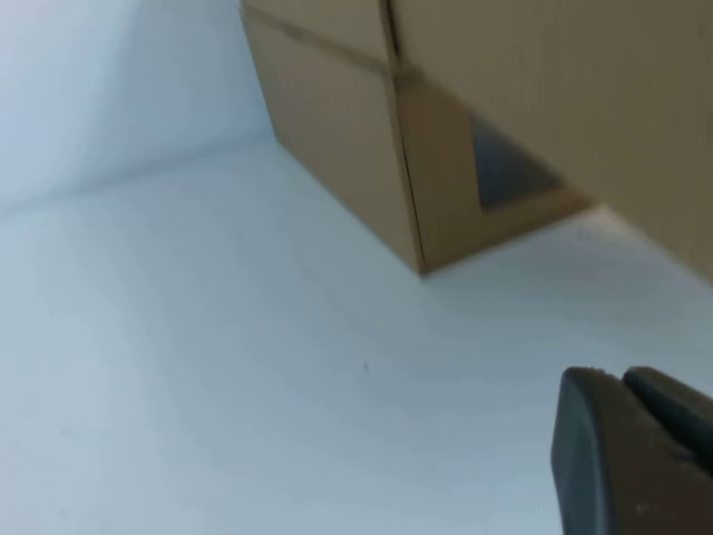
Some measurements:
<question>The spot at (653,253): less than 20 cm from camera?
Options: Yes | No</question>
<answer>No</answer>
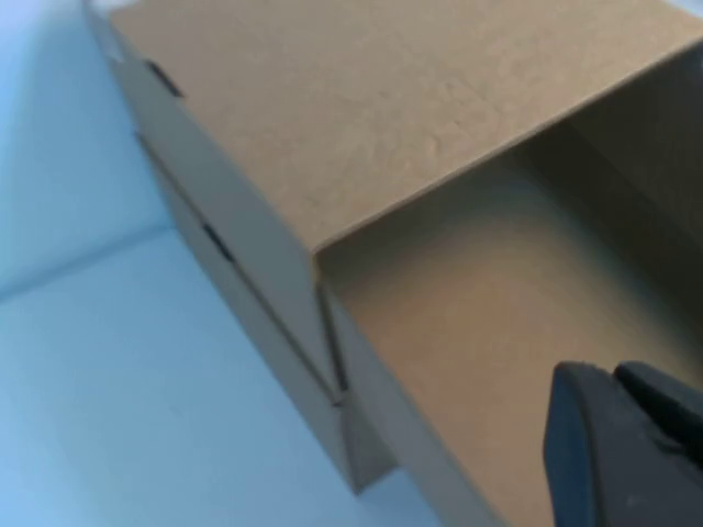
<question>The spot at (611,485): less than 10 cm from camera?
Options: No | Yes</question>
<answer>Yes</answer>
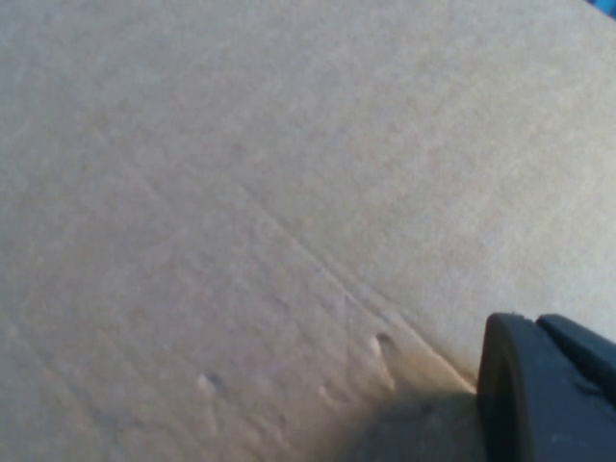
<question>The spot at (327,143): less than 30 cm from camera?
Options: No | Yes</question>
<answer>Yes</answer>
